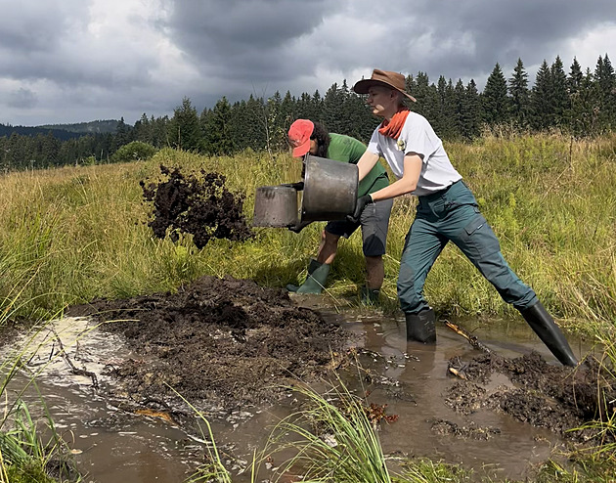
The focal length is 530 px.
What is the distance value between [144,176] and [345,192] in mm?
7274

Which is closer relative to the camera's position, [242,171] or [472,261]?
[472,261]

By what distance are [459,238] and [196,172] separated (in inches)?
227

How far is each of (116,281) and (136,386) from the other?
2.22 m

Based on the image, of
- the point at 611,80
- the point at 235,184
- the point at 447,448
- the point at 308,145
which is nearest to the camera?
the point at 447,448

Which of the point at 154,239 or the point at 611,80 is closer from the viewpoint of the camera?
the point at 154,239

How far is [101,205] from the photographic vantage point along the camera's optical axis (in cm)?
677

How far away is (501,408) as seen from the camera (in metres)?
2.98

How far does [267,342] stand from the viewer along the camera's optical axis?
399 cm

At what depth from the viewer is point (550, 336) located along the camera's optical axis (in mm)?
3545

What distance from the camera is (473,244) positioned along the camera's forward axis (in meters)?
3.55

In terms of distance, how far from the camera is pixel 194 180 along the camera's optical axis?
13.9 feet

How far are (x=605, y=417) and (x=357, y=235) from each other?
3.93 m

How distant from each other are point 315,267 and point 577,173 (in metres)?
5.13

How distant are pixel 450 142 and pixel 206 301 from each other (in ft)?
30.9

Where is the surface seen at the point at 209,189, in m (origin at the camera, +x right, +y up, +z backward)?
(-0.81, 0.43, -4.36)

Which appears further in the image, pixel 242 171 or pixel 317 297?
pixel 242 171

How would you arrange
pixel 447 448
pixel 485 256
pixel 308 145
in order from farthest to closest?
pixel 308 145 > pixel 485 256 > pixel 447 448

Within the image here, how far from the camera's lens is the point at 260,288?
5.20 meters

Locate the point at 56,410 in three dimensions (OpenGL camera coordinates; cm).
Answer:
(-137, -92, -287)

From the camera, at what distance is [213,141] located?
54.3m

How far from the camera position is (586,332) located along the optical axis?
4230 mm

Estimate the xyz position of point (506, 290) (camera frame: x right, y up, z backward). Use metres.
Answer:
(1.33, -0.33, -3.54)
